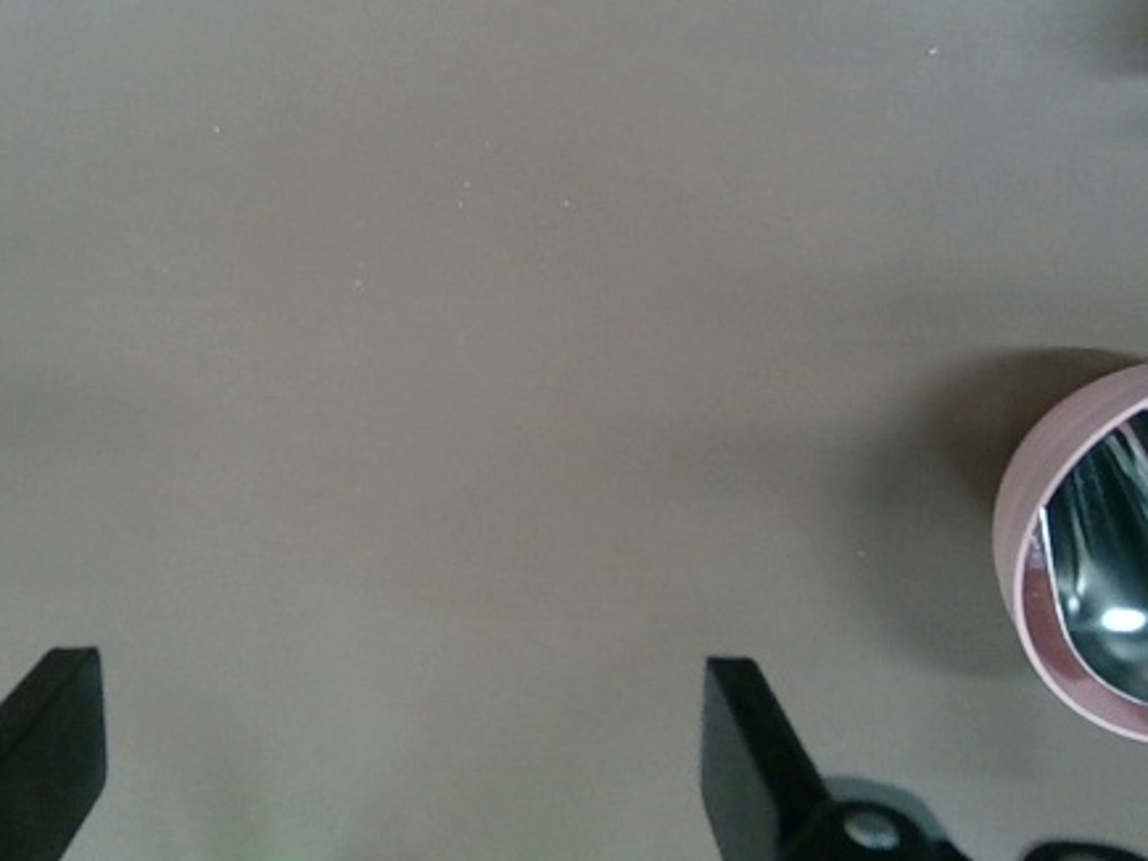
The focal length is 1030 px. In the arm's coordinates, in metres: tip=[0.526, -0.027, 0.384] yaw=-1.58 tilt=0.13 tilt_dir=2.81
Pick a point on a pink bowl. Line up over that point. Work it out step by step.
Pink bowl: pixel (1109, 408)
Spot straight below the gripper: (481, 248)
Offset right in the picture ≈ 0.287 m
Offset up in the picture ≈ -0.059 m
Picture right, in the arm's axes = (cos(yaw), sin(yaw)) = (cos(-1.58), sin(-1.58)) = (-0.009, -1.000)
Picture up, in the arm's axes = (-sin(yaw), cos(yaw)) = (1.000, -0.009)
Move = offset right × picture right + offset up × picture up = 0.287 × (-0.009, -1.000) + (-0.059) × (1.000, -0.009) = (-0.062, -0.286) m
New position = tip + move = (0.526, -0.027) + (-0.062, -0.286) = (0.464, -0.313) m
Distance to move = √((-0.062)² + (-0.286)²) = 0.293 m
Already lined up (within 0.02 m)? 0.293 ≥ 0.02, so no
